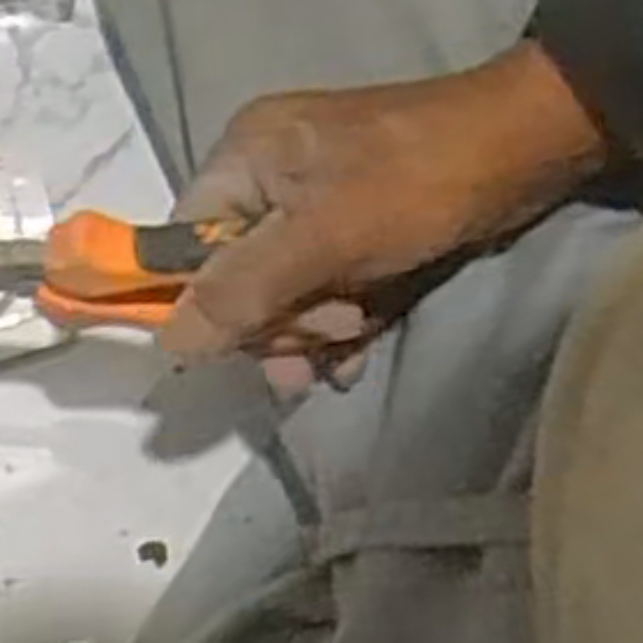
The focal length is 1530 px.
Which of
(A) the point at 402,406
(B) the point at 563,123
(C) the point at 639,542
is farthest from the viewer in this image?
(A) the point at 402,406

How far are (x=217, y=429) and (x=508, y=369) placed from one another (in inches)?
6.84

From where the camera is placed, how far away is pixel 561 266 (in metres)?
0.491

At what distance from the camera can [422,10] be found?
516 mm

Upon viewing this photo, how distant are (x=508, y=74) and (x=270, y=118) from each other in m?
0.073

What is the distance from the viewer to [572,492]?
42.6cm

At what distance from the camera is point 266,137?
47.3cm

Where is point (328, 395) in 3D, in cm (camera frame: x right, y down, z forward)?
(0.2, 2.5, 53.6)

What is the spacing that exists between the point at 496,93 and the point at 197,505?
234 millimetres

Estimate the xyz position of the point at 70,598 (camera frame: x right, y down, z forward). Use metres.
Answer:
(-0.097, 0.107, 0.599)

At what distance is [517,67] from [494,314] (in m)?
0.083

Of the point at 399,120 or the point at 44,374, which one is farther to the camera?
the point at 44,374

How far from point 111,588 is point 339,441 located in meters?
0.132

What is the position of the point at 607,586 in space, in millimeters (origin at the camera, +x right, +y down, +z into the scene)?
(70, 65, 400)

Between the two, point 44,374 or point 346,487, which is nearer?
point 346,487

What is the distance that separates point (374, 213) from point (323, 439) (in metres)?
0.108

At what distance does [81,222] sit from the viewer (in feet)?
1.560

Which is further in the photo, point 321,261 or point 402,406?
point 402,406

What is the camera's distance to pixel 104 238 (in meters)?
0.475

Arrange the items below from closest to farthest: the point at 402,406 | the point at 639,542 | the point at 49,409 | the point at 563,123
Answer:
the point at 639,542
the point at 563,123
the point at 402,406
the point at 49,409

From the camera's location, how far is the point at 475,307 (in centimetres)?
50.6

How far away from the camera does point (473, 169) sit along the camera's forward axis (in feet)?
1.488

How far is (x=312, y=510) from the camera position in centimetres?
53.1
